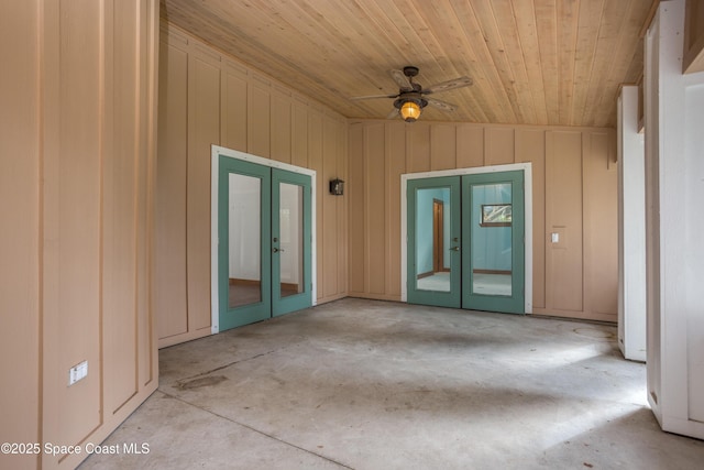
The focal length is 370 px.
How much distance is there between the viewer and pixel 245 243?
5512 millimetres

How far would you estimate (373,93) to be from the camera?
19.0ft

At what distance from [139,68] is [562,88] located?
453 cm

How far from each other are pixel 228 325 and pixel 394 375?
261cm

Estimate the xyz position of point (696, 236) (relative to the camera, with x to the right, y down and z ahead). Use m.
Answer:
(2.23, 0.01, 2.40)

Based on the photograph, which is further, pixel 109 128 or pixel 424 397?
pixel 424 397

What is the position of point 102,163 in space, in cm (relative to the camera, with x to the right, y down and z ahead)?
(-157, -45, 234)

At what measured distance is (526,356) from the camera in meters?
4.07

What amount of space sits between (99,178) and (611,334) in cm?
591

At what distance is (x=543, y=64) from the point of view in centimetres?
394

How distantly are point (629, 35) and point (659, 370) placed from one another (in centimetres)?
273

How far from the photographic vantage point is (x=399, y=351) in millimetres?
4207

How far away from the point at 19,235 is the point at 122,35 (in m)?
1.67

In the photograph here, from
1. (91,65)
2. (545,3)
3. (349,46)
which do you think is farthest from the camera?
(349,46)

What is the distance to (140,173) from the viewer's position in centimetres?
280

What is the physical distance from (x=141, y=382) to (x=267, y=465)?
1366 millimetres

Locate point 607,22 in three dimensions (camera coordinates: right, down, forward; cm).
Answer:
(210, -174, 304)

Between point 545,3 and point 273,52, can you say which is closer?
point 545,3

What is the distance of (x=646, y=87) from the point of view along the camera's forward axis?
2740mm

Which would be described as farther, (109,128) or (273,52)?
(273,52)

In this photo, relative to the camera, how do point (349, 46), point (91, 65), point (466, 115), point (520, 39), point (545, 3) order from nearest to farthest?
point (91, 65) → point (545, 3) → point (520, 39) → point (349, 46) → point (466, 115)

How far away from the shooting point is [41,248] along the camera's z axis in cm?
179

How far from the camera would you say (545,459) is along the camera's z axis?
7.13 ft
